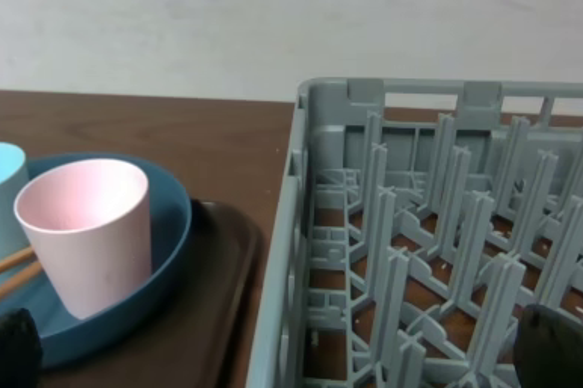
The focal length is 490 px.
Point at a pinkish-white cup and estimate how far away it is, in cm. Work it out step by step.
Position in the image: (83, 203)
Endpoints: (64, 164), (131, 291)
Size in the image = sqrt((131 - 64)^2 + (291 - 164)^2) = 144 px
Physical size: about 9.0 cm
Distance from the camera = focal length * physical size / size in the image = 490 * 9.0 / 144 = 30.6 cm
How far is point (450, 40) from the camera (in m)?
0.53
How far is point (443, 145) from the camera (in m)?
0.39
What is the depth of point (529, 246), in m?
0.35
